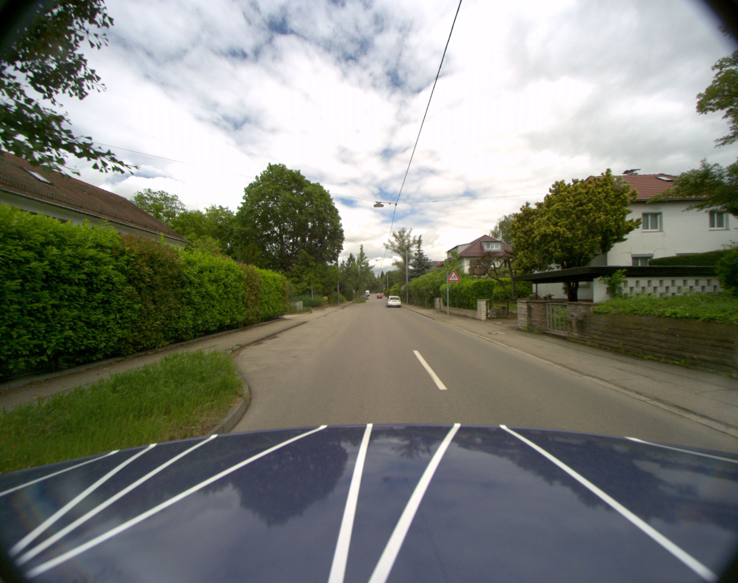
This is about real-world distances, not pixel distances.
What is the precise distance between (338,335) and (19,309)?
27.4 feet

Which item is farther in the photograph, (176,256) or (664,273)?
(664,273)

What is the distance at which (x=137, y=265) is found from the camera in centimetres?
636

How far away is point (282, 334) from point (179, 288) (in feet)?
15.2

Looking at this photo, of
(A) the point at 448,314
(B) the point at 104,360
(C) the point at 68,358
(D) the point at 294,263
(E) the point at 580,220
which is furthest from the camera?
(D) the point at 294,263

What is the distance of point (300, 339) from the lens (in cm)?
1025

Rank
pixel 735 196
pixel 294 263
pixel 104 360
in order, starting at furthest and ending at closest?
pixel 294 263 > pixel 735 196 > pixel 104 360

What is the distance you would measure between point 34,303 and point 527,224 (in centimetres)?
1900

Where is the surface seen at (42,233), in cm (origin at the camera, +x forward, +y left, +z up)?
(469, 594, 110)

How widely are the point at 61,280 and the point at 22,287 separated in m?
1.07

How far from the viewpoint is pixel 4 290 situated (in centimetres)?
412

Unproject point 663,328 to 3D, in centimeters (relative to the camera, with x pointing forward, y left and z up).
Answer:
(530, -599, -71)

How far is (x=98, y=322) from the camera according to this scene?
551 centimetres

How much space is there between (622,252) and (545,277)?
23.1 ft

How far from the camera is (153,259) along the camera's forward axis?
6.74m

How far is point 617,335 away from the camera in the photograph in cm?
634

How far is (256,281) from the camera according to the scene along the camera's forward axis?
12.6 m

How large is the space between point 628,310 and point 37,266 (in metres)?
12.2

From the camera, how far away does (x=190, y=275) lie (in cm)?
827

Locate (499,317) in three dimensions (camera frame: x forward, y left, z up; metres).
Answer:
(15.28, -7.59, -1.34)

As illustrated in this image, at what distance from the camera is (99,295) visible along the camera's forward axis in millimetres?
5419

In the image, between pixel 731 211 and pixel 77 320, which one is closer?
pixel 77 320

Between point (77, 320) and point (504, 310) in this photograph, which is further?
point (504, 310)
